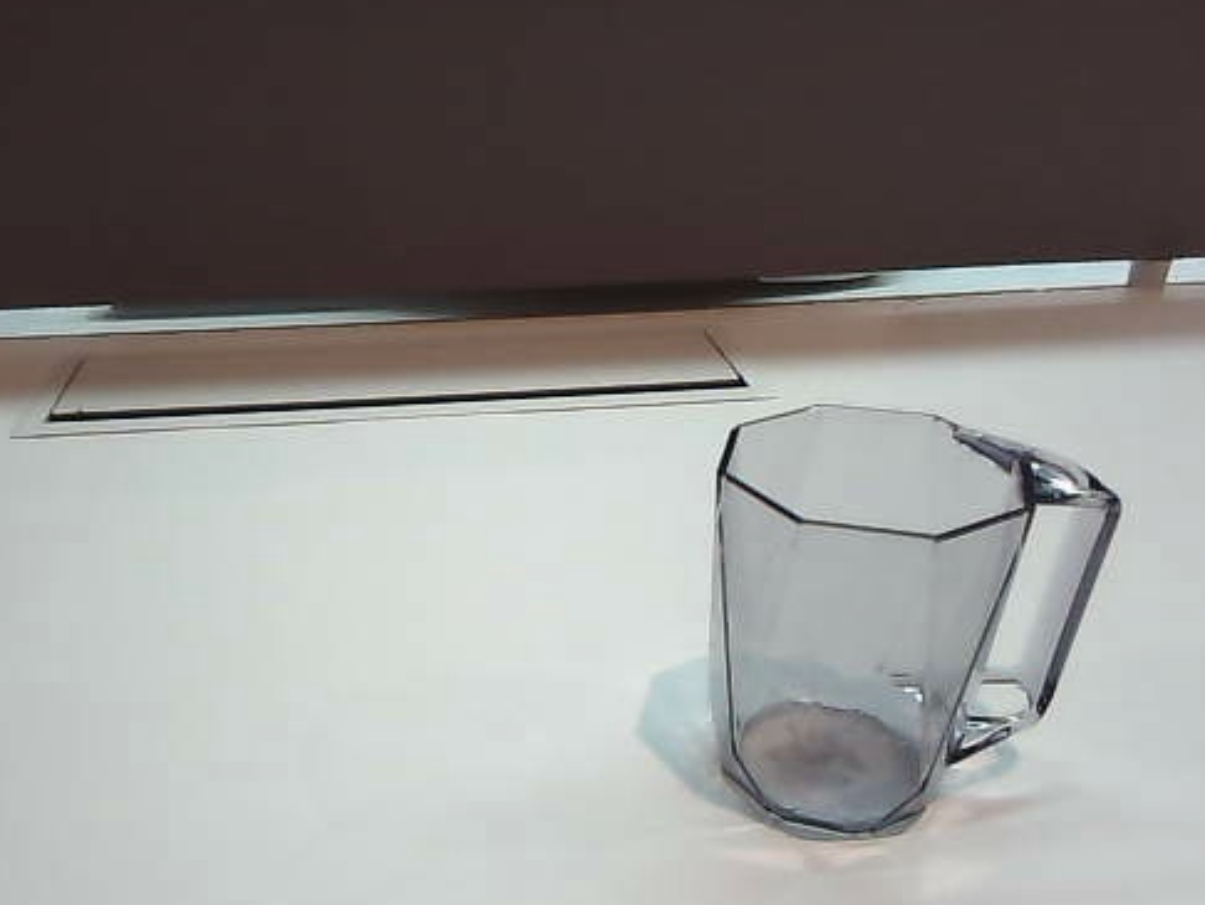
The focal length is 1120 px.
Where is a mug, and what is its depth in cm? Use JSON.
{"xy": [908, 561], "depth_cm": 26.9}
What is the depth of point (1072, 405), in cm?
59.7
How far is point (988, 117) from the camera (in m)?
0.683
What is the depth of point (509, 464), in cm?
54.7
